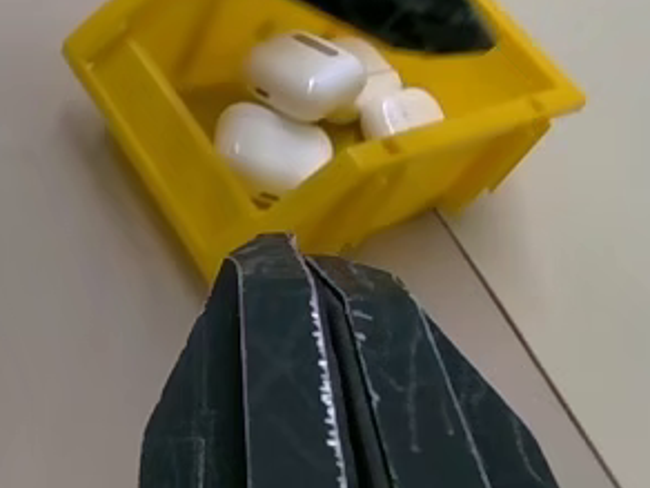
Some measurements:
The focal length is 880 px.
depth difference (point (548, 359) farther than point (43, 194))	74mm.
camera-to-white case at (306, 72) distance	377mm.
point (286, 217) distance from viewpoint	300mm.
distance camera to point (506, 442)	67mm.
